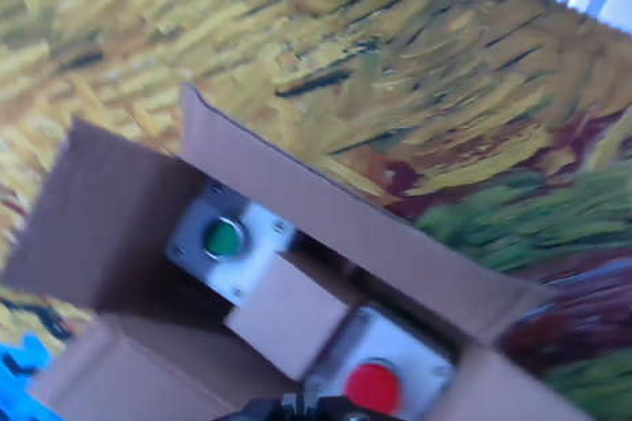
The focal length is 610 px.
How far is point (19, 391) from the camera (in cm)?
52.9
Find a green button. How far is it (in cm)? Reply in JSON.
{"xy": [226, 236], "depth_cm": 40.1}
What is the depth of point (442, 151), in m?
0.458
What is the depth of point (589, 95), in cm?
43.8
